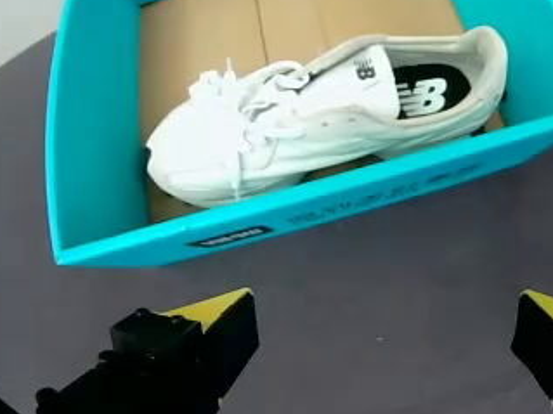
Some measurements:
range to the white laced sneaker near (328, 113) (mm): 209
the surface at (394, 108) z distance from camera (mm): 208
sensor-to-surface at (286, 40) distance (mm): 339
